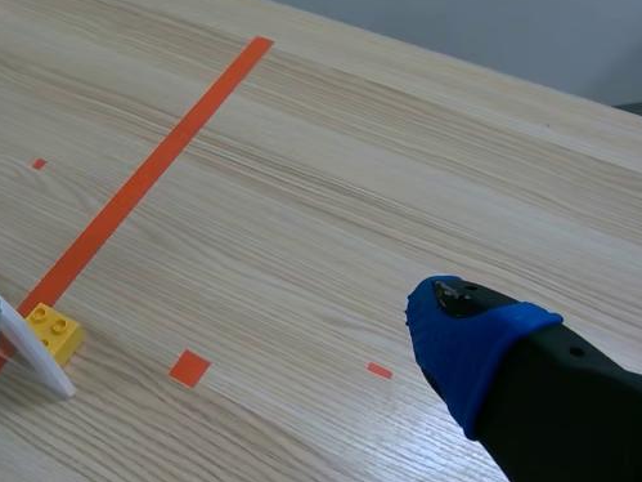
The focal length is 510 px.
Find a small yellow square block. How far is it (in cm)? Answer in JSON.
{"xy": [58, 331], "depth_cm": 30.9}
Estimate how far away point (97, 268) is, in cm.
35.3
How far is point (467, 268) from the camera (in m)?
0.36
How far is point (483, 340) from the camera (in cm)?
8.8
